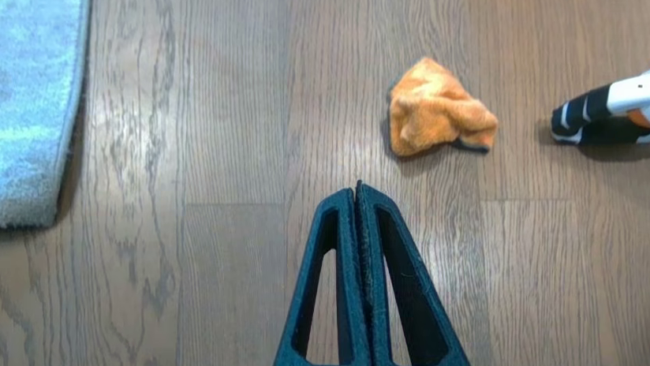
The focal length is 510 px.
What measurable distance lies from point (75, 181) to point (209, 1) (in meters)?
0.30

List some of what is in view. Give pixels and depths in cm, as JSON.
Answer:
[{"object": "cloth", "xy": [438, 106], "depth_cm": 60.7}, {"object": "floor", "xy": [218, 175], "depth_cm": 64.8}]

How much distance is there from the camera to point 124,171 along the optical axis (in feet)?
2.11

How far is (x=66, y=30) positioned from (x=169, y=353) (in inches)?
17.84

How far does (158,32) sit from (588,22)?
23.75 inches

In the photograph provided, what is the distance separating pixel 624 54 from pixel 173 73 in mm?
626

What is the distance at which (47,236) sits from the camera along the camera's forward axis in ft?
2.02

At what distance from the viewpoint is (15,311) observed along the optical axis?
0.59m

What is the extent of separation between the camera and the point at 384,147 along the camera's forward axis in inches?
26.33

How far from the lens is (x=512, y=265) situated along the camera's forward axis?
636 mm

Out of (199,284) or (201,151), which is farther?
(201,151)

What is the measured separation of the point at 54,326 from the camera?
58.7cm

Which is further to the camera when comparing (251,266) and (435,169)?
(435,169)

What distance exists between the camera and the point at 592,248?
65.0 cm

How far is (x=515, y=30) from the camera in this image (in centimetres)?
72.8

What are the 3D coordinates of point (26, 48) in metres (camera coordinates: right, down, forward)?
(-0.403, -0.180, 0.676)

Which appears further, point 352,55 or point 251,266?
point 352,55

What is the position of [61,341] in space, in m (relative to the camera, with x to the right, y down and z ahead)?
(-0.322, 0.191, 0.583)
